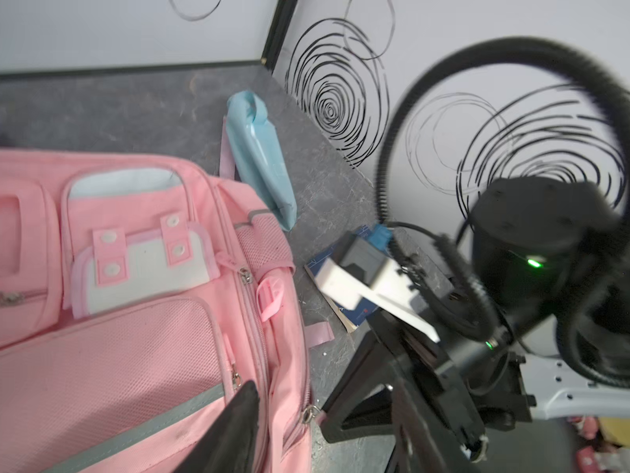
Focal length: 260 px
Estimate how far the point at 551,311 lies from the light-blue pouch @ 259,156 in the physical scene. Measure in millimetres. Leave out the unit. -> 416
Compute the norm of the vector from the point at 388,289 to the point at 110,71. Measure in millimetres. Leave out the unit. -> 572
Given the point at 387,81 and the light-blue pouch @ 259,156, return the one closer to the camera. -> light-blue pouch @ 259,156
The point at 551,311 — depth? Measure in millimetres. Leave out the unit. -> 175
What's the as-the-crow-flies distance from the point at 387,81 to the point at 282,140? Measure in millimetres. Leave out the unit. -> 259
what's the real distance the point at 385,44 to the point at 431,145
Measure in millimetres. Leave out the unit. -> 217
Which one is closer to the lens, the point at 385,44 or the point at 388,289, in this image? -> point at 388,289
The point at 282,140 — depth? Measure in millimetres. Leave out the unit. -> 576
